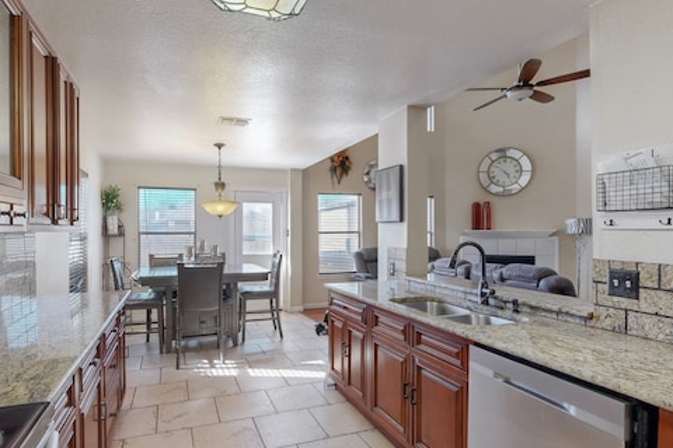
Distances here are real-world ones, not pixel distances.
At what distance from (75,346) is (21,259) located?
52.4 inches

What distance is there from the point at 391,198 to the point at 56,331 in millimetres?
2536

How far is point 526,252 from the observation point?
7294 mm

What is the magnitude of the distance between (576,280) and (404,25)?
6284 millimetres

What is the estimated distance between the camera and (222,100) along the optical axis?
293cm

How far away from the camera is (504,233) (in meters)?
7.31

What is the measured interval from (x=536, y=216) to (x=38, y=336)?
7.77 meters

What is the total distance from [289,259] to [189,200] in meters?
1.83

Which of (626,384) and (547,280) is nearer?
(626,384)

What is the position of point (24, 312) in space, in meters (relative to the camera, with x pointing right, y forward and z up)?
(-1.79, 2.04, -0.51)

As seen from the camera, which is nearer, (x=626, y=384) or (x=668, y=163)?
(x=626, y=384)

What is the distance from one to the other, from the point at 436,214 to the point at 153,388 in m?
5.95

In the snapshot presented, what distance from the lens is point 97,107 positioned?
3.00 metres

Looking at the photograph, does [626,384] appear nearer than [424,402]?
Yes

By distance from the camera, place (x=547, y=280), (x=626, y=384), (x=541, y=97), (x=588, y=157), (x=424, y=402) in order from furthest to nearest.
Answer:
(x=588, y=157) > (x=547, y=280) > (x=541, y=97) > (x=424, y=402) > (x=626, y=384)

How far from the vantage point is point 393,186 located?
3.34 meters

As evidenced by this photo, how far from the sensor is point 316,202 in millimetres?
6771

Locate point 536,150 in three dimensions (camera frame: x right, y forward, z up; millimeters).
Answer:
(3697, 7676, 1376)

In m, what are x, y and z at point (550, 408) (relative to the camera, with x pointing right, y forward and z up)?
(0.73, 1.40, -0.64)

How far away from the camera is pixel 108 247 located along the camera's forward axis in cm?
528

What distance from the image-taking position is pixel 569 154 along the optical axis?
7543mm

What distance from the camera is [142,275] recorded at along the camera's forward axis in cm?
398

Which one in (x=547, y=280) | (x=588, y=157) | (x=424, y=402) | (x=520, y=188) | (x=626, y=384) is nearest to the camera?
(x=626, y=384)
